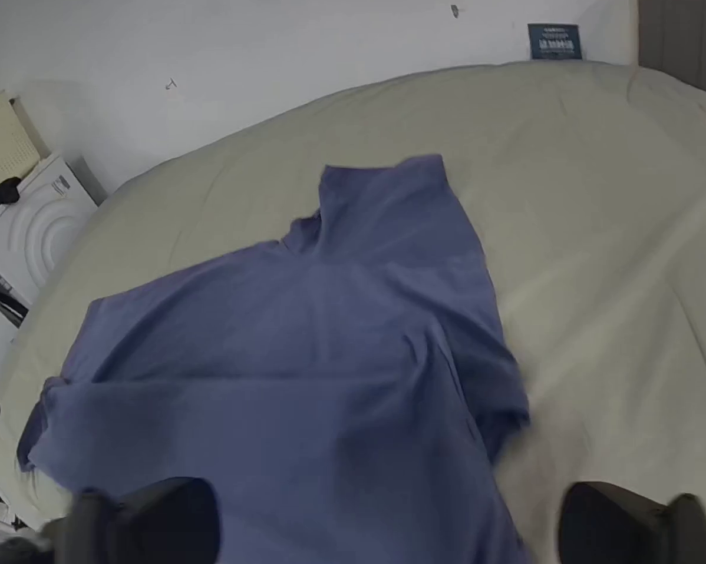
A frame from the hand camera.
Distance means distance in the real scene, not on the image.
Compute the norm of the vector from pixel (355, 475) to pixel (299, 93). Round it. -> 113 cm
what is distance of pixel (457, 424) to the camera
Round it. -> 18 cm
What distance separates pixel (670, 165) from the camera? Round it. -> 29 cm
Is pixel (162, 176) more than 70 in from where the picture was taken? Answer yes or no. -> no
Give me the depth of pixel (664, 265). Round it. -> 21 cm
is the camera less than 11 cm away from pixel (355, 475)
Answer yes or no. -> no
